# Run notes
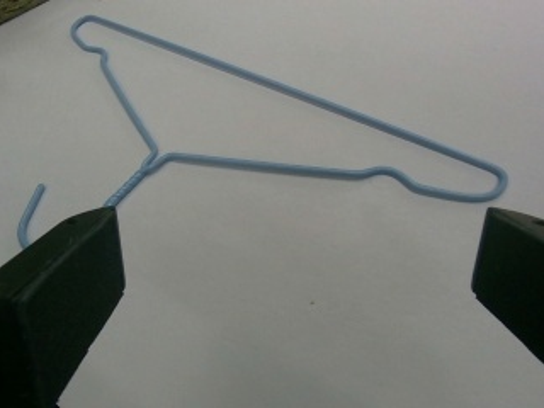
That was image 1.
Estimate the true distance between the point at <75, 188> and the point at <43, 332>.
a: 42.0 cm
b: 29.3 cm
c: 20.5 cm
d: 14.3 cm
c: 20.5 cm
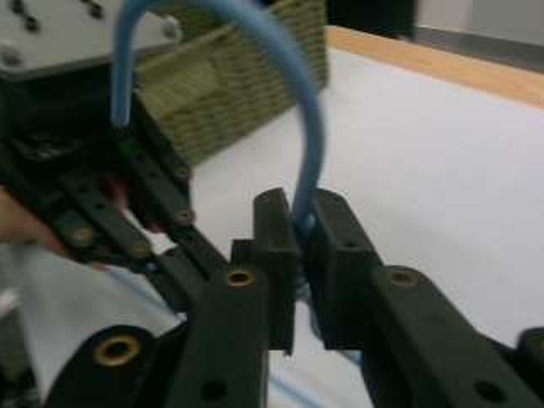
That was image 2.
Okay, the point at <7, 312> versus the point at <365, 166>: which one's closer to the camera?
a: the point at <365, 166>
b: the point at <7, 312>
a: the point at <365, 166>
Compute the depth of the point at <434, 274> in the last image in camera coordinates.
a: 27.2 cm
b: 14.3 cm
a: 27.2 cm
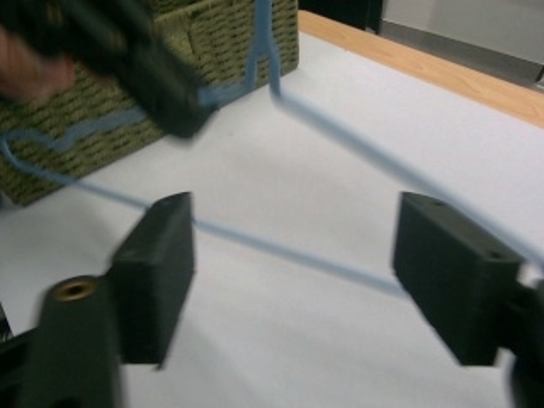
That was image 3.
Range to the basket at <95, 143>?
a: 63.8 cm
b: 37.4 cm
b: 37.4 cm
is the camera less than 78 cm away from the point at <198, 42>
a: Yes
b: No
a: Yes
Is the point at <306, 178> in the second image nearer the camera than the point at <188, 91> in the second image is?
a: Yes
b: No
a: Yes
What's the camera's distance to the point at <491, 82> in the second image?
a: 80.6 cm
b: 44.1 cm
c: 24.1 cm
b: 44.1 cm
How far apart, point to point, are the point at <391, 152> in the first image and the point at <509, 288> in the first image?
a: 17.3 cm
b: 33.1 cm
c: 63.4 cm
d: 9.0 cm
a: 17.3 cm
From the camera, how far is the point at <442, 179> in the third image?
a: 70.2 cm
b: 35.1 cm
b: 35.1 cm
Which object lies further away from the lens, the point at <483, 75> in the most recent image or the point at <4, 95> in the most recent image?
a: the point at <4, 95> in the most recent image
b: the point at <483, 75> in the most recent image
b: the point at <483, 75> in the most recent image
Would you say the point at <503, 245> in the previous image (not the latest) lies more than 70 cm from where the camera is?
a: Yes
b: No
b: No
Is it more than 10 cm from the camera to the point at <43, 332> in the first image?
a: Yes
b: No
b: No
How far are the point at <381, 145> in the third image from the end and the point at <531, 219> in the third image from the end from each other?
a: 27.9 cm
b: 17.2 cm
b: 17.2 cm
